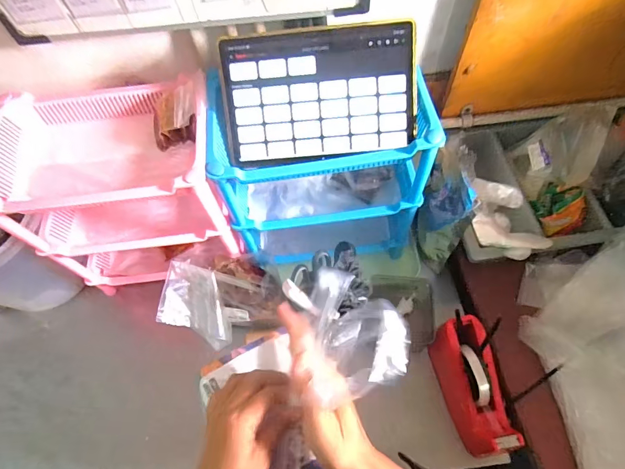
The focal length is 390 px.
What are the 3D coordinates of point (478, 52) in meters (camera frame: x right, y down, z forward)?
(0.272, -0.297, 0.630)

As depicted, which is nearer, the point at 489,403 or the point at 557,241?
the point at 489,403

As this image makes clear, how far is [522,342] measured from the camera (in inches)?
25.85

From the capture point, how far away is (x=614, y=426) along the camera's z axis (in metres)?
0.554

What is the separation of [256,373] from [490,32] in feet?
1.980

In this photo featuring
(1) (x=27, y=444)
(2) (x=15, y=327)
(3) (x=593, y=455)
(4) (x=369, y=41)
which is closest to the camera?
(4) (x=369, y=41)

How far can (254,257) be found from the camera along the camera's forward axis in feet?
2.203

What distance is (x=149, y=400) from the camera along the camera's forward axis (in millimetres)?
697

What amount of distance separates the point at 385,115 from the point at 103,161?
0.412 metres

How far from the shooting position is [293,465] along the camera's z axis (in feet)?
1.247

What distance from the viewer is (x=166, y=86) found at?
557mm

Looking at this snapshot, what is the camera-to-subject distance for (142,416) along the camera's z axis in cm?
68.3

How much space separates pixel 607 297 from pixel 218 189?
651 millimetres

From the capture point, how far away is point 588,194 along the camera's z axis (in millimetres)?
677

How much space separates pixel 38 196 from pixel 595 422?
2.801 feet

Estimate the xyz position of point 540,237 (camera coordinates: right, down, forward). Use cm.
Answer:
(37.6, 0.6, 63.5)

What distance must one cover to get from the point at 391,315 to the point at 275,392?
150 mm

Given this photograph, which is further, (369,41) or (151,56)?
(151,56)

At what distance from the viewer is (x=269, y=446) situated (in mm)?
356

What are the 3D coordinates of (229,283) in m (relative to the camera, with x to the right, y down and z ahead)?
(-0.141, 0.082, 0.655)

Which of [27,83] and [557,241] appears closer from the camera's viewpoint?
[27,83]

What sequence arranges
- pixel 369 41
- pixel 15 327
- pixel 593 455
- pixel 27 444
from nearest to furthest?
pixel 369 41 → pixel 593 455 → pixel 27 444 → pixel 15 327

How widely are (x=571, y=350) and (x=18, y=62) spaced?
37.27 inches
